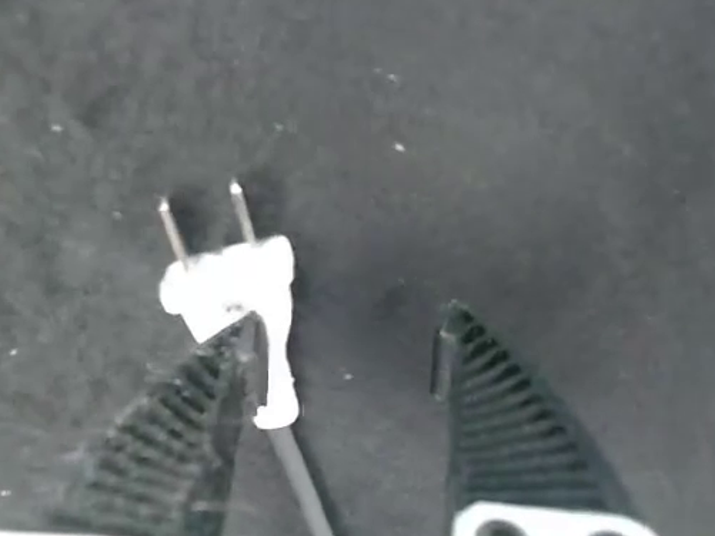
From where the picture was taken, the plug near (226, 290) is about 11.9 cm away.
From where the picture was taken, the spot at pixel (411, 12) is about 10.6 cm away.
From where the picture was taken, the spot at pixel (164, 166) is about 11.2 cm away.
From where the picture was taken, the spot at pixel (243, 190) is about 11.5 cm away.
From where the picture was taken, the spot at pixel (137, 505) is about 8.5 cm away.
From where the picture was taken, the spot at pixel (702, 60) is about 11.4 cm away.
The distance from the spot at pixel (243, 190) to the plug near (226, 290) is 1.9 cm.
